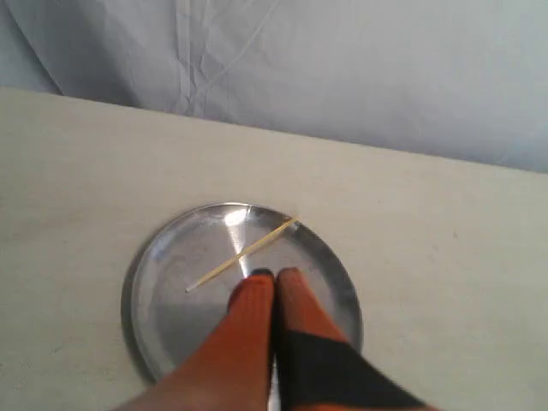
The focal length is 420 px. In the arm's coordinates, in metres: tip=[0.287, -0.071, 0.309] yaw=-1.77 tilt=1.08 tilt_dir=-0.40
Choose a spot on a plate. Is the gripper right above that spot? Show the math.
Plate: pixel (162, 300)
Going straight down, the gripper lands: below the image
Gap right in the image ≈ -0.001 m
Gap up in the image ≈ 0.137 m
Image right, in the arm's axes = (cos(yaw), sin(yaw)) = (cos(-1.77), sin(-1.77)) = (-0.198, -0.980)
Image up, in the arm's axes = (-sin(yaw), cos(yaw)) = (0.980, -0.198)
Move = gap right * image right + gap up * image up = -0.001 * (-0.198, -0.980) + 0.137 * (0.980, -0.198) = (0.134, -0.026) m
Target = tip + move = (0.287, -0.071) + (0.134, -0.026) = (0.421, -0.097) m
Length of the move = sqrt(0.134^2 + (-0.026)^2) = 0.136 m
Lined up (within 0.02 m)? 0.136 >= 0.02, so no
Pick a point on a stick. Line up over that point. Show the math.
Stick: pixel (241, 253)
Going straight down, the gripper lands: below the image
Gap right in the image ≈ 0.083 m
Gap up in the image ≈ 0.211 m
Image right, in the arm's axes = (cos(yaw), sin(yaw)) = (cos(-1.77), sin(-1.77)) = (-0.198, -0.980)
Image up, in the arm's axes = (-sin(yaw), cos(yaw)) = (0.980, -0.198)
Move = gap right * image right + gap up * image up = 0.083 * (-0.198, -0.980) + 0.211 * (0.980, -0.198) = (0.190, -0.123) m
Target = tip + move = (0.287, -0.071) + (0.190, -0.123) = (0.477, -0.194) m
Length of the move = sqrt(0.190^2 + (-0.123)^2) = 0.226 m
Already lined up (within 0.02 m)? 0.226 >= 0.02, so no
